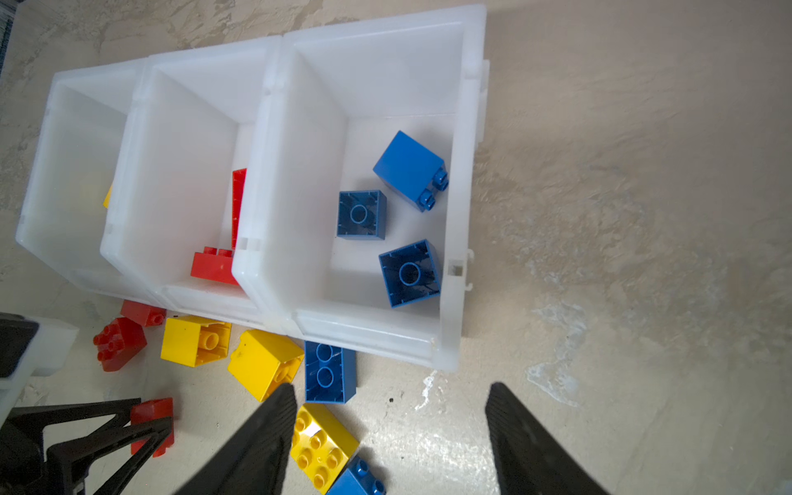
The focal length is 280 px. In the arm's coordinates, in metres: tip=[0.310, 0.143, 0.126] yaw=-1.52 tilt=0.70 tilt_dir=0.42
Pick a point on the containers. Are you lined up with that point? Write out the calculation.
Containers: at (378, 72)
Going straight down, the gripper lands at: (427, 363)
Gap right in the image ≈ -0.027 m
Gap up in the image ≈ 0.168 m
Image right, in the arm's axes = (cos(yaw), sin(yaw)) = (cos(-1.52), sin(-1.52)) = (0.051, -0.999)
Image up, in the arm's axes = (-sin(yaw), cos(yaw)) = (0.999, 0.051)
Move = gap right × image right + gap up × image up = -0.027 × (0.051, -0.999) + 0.168 × (0.999, 0.051) = (0.166, 0.036) m
New position = tip + move = (0.310, 0.143) + (0.166, 0.036) = (0.476, 0.179) m
Length of the move = √(0.166² + 0.036²) = 0.170 m
Lined up (within 0.02 m)? 0.170 ≥ 0.02, so no
